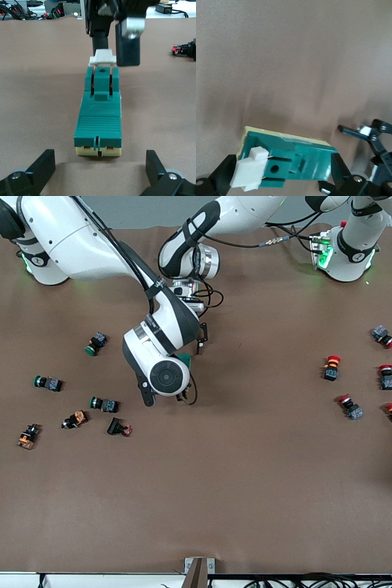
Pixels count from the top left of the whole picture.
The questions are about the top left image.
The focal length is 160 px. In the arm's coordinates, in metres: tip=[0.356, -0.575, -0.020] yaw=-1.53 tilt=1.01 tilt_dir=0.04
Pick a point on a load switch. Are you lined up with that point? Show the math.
Load switch: at (99, 118)
Where the gripper would land if lowered vertically: (100, 159)
Error right in the picture ≈ 0.001 m
Error up in the picture ≈ 0.021 m
Picture right, in the arm's axes = (cos(yaw), sin(yaw)) = (cos(-1.53), sin(-1.53)) = (0.041, -0.999)
Picture up, in the arm's axes = (-sin(yaw), cos(yaw)) = (0.999, 0.041)
Move = error right × picture right + error up × picture up = 0.001 × (0.041, -0.999) + 0.021 × (0.999, 0.041) = (0.021, 0.000) m
Target = tip + move = (0.356, -0.575) + (0.021, 0.000) = (0.377, -0.575) m
Length of the move = √(0.021² + 0.000²) = 0.021 m
Lined up (within 0.02 m)? 0.021 ≥ 0.02, so no
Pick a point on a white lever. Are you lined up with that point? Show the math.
White lever: at (101, 57)
Where the gripper would land if lowered vertically: (100, 159)
Error right in the picture ≈ 0.001 m
Error up in the picture ≈ 0.113 m
Picture right, in the arm's axes = (cos(yaw), sin(yaw)) = (cos(-1.53), sin(-1.53)) = (0.041, -0.999)
Picture up, in the arm's axes = (-sin(yaw), cos(yaw)) = (0.999, 0.041)
Move = error right × picture right + error up × picture up = 0.001 × (0.041, -0.999) + 0.113 × (0.999, 0.041) = (0.113, 0.004) m
Target = tip + move = (0.356, -0.575) + (0.113, 0.004) = (0.469, -0.571) m
Length of the move = √(0.113² + 0.004²) = 0.113 m
Lined up (within 0.02 m)? 0.113 ≥ 0.02, so no
